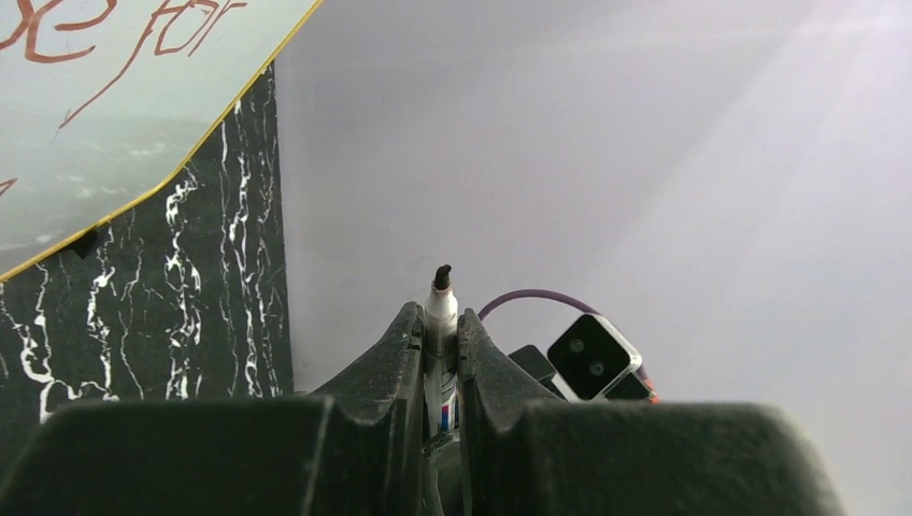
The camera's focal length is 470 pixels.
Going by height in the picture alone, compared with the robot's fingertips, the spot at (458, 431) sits lower.
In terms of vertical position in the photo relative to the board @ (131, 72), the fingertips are further down.
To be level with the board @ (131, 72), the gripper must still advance 3.7 inches.
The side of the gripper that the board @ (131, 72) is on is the left.
